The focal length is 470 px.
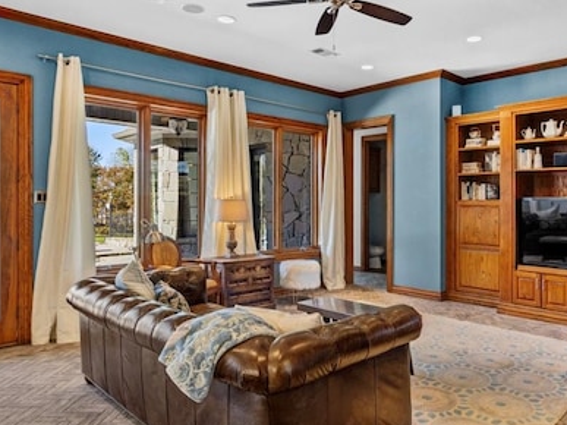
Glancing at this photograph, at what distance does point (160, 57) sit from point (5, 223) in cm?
232

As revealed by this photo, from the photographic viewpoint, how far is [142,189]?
5.42 metres

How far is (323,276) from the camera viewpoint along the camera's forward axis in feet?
22.9

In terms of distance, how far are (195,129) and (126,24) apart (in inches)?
61.0

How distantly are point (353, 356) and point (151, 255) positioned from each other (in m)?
3.57

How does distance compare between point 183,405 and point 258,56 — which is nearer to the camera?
point 183,405

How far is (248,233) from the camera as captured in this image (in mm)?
5996

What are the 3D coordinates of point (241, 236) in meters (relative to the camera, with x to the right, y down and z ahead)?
(-0.50, 0.30, 5.91)

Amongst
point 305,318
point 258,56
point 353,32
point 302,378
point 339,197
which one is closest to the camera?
point 302,378

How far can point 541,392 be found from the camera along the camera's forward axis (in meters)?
3.04

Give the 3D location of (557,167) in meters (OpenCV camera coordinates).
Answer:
(3.06, -0.50, 4.89)

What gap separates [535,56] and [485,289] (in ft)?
9.37

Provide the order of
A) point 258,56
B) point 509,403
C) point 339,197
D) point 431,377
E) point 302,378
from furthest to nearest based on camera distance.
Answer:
point 339,197 → point 258,56 → point 431,377 → point 509,403 → point 302,378

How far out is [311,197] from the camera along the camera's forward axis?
716 cm

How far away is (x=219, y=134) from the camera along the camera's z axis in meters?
5.73

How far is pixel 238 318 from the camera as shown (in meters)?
2.07

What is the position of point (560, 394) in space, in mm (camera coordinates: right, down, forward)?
(1875, 1236, 2980)

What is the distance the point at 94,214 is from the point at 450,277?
4.31 meters

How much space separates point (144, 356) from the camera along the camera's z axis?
2.65m

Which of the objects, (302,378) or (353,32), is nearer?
(302,378)

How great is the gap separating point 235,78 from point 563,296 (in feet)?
15.3

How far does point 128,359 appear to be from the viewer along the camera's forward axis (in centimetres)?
284

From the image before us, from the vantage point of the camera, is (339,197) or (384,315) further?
(339,197)
